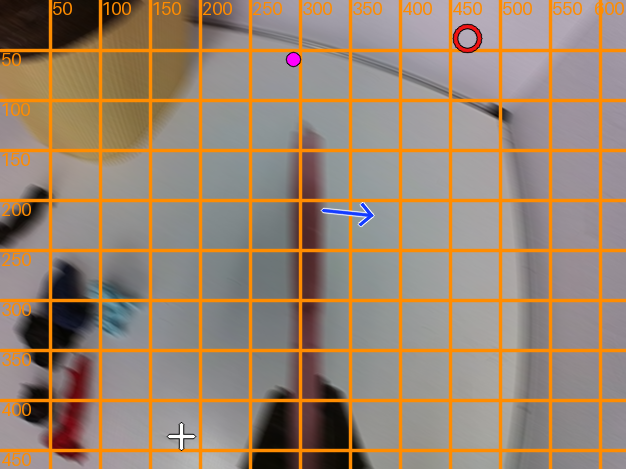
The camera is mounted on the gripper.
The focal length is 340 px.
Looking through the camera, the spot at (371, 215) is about 0.381 m away.
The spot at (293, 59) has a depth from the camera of 0.469 m.
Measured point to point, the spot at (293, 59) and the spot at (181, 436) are 0.511 m apart.
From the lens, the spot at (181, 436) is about 0.253 m away.
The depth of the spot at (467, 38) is 0.443 m.
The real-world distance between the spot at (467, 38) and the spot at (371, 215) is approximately 0.359 m.
